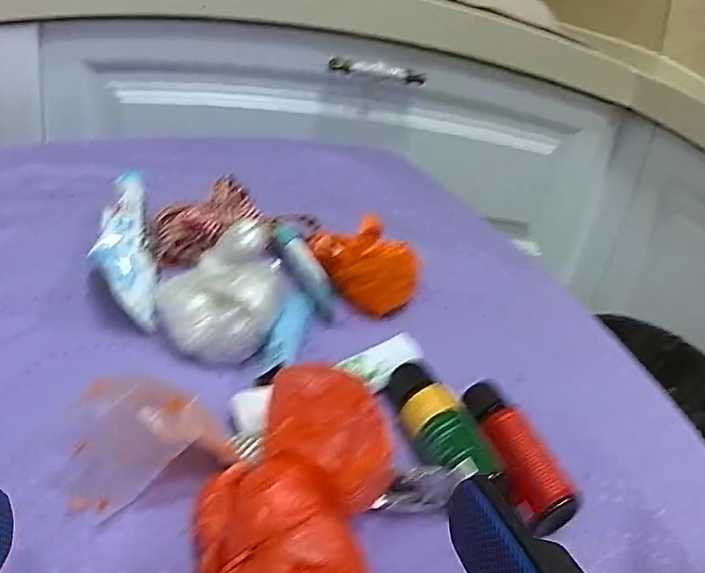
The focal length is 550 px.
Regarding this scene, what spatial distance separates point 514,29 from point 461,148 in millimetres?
182

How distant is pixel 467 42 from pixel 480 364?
0.491m

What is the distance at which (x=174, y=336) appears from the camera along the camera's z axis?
8.84 inches

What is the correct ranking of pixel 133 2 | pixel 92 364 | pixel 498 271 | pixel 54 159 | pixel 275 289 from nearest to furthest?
pixel 92 364 < pixel 275 289 < pixel 498 271 < pixel 54 159 < pixel 133 2

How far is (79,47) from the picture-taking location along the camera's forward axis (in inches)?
20.37

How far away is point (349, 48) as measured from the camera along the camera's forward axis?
0.600 meters

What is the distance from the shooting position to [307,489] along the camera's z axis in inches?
5.23

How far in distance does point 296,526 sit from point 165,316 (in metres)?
0.129

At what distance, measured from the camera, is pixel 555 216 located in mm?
818

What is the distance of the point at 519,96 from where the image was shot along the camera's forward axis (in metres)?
0.686

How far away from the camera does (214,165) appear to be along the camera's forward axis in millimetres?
438

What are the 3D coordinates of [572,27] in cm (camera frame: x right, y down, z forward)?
(48.4, -53.6, 98.1)

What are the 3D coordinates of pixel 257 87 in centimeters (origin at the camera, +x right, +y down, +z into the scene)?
(-10.4, -23.8, 60.9)

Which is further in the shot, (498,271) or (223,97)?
(223,97)

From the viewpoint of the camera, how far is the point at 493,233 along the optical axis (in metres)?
0.433

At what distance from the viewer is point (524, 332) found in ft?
1.013

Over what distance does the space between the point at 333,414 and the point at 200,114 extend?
0.537 metres

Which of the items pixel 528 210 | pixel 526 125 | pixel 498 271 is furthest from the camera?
pixel 528 210

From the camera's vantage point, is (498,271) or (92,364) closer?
(92,364)

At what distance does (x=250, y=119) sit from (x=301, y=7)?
15.2cm

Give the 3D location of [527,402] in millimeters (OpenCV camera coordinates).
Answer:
(88, 54, 254)

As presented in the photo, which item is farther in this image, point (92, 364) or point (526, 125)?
point (526, 125)

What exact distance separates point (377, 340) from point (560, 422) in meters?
0.101
